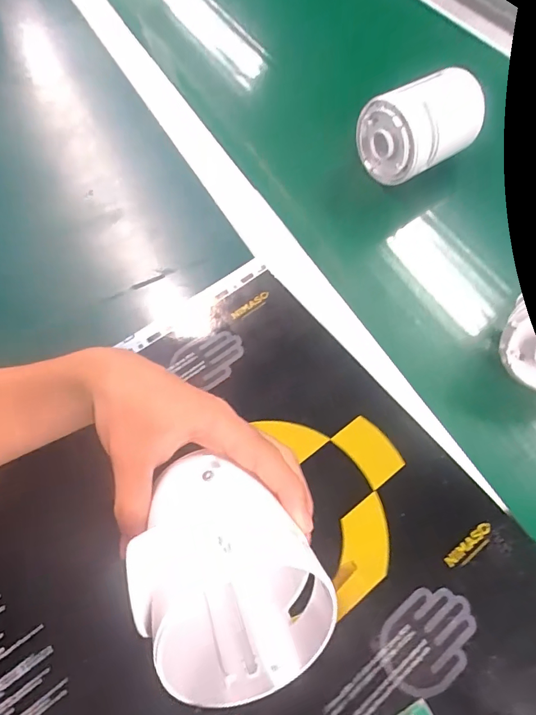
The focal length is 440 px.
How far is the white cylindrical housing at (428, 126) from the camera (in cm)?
39.6
